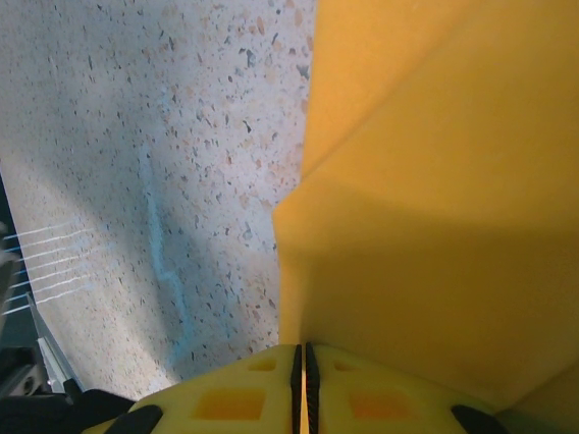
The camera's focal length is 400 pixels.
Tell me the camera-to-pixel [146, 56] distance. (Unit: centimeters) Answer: 12.5 cm
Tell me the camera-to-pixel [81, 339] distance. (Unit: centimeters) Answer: 34.5 cm
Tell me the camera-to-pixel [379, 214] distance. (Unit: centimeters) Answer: 6.9 cm
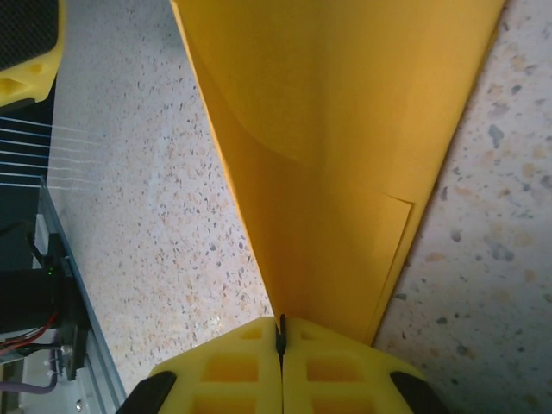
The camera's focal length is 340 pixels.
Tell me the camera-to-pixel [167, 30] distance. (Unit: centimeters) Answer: 18.9 cm
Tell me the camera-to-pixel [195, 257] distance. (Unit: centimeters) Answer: 15.5 cm
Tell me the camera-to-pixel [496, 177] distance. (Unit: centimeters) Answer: 6.5 cm
